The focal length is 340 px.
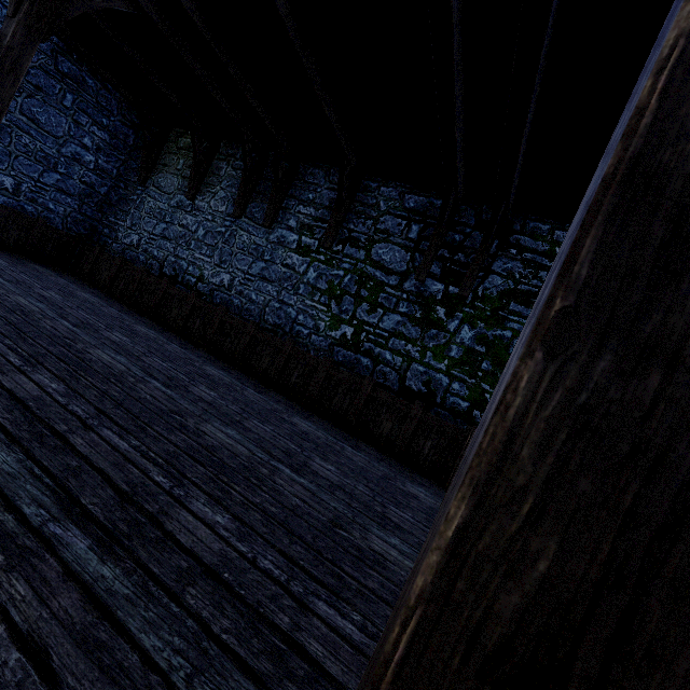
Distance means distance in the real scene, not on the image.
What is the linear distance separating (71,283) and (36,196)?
103 inches

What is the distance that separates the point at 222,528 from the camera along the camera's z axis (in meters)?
2.17

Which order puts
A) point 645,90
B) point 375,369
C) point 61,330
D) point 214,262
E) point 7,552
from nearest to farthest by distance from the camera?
point 645,90 < point 7,552 < point 61,330 < point 375,369 < point 214,262

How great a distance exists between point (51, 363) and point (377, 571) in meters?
3.55

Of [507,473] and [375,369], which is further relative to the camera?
[375,369]

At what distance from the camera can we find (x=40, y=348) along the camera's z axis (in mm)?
3617

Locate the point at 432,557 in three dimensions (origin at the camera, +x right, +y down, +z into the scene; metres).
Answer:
(0.18, 0.45, 0.72)

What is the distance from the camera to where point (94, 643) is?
4.10 feet

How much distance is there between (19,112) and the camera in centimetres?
795

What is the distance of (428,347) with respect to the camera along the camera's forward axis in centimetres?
657

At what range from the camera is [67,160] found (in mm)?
9023

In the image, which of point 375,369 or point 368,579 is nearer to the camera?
point 368,579

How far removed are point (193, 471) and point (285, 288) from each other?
5.64 m

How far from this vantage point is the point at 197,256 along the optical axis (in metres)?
8.83

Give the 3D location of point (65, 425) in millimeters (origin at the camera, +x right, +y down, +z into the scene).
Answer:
(-2012, 577, 2480)

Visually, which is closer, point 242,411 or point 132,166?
point 242,411

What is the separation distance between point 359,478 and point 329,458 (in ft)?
1.50

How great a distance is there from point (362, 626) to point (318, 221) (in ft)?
24.2

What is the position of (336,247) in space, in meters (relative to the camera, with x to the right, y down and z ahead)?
(-0.18, -2.14, 7.57)

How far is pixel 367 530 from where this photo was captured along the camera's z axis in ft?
9.86

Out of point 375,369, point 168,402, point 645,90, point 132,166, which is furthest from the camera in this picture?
point 132,166

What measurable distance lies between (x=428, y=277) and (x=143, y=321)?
20.6ft

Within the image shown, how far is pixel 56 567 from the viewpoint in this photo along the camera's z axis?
4.77 ft
